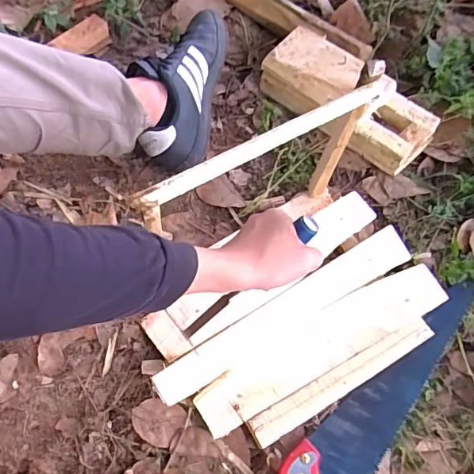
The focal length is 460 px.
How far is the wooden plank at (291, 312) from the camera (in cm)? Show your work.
Opposite edges: (156, 392), (402, 240)
Physical size ≈ 37.2 cm
Size in pixels = √((402 − 156)² + (392 − 240)²) = 289 px
Distance from the camera = focal length × physical size / size in pixels = 460 × 37.2 / 289 = 59.2 cm
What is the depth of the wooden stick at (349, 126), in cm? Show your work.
Opposite edges: (379, 61), (311, 196)
Physical size ≈ 17.7 cm
Size in pixels = √((379 − 311)² + (196 − 61)²) = 151 px
Distance from the camera = focal length × physical size / size in pixels = 460 × 17.7 / 151 = 53.9 cm
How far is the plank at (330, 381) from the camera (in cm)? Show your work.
Opposite edges: (253, 437), (428, 326)
Physical size ≈ 25.6 cm
Size in pixels = √((428 − 253)² + (437 − 326)²) = 207 px
Distance from the camera = focal length × physical size / size in pixels = 460 × 25.6 / 207 = 56.9 cm
